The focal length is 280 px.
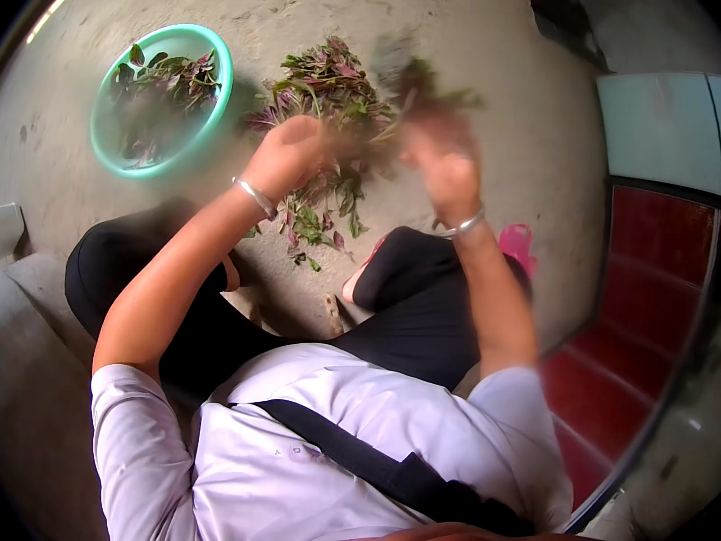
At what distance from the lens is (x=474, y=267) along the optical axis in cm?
28.0

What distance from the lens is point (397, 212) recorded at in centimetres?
71.7

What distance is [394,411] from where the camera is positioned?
19.9cm

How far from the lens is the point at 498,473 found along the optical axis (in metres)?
0.148

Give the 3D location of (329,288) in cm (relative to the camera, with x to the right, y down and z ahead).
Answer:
(-7.9, 4.6, 70.8)

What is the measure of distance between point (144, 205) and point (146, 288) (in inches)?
20.85

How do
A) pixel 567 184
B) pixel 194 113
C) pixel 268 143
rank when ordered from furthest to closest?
pixel 567 184 > pixel 194 113 > pixel 268 143

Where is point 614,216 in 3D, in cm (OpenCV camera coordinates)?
(138.4, -29.2, 100.8)

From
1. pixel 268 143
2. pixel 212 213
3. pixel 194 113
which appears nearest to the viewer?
pixel 212 213

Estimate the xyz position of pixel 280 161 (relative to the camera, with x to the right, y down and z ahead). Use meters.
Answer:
(-0.071, -0.095, 0.224)

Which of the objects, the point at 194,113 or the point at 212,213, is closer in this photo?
the point at 212,213

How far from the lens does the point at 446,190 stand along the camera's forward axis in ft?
0.756

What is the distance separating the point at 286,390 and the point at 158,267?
6.36 inches

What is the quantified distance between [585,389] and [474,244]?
1.068 m

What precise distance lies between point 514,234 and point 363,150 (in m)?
0.569

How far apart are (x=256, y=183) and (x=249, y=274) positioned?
466 millimetres

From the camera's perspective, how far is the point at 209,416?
0.188 meters

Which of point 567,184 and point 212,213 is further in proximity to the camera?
point 567,184

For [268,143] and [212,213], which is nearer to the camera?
[212,213]

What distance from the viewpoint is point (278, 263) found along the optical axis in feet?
2.137

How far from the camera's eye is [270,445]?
0.154m

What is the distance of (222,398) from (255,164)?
0.262 m

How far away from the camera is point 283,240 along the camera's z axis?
25.09 inches
